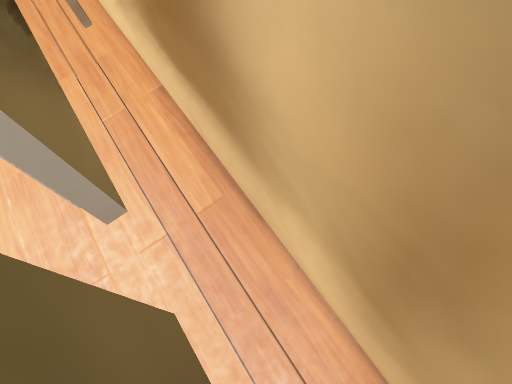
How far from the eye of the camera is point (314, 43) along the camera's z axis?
29.3 cm

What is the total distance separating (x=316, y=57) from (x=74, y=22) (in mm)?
2434

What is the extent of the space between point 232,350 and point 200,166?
30.56 inches

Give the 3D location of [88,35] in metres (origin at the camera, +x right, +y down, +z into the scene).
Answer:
(-1.005, -0.939, 2.137)

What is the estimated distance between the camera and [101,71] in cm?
198.1

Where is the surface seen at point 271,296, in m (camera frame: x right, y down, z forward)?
(0.057, 0.383, 1.306)

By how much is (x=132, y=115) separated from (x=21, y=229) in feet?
2.402

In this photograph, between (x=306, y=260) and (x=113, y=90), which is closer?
(x=306, y=260)

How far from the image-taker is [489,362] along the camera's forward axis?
368 mm

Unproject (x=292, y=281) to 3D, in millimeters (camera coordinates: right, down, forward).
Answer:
(135, 331, 1318)

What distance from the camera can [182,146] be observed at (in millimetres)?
1667

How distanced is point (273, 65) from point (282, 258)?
1.045 metres

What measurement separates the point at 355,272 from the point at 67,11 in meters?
2.506

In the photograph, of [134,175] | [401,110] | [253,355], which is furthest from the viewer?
[134,175]

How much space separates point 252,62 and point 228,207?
107.0 cm

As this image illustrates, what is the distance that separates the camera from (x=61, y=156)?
0.339m

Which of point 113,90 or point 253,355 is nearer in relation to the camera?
point 253,355

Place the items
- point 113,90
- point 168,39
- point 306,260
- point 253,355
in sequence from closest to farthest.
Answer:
1. point 168,39
2. point 306,260
3. point 253,355
4. point 113,90

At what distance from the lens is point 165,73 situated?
141.0 centimetres

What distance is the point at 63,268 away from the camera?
1492 mm

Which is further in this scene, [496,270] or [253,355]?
[253,355]

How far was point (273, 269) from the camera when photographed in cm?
134.8

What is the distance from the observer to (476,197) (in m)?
0.232
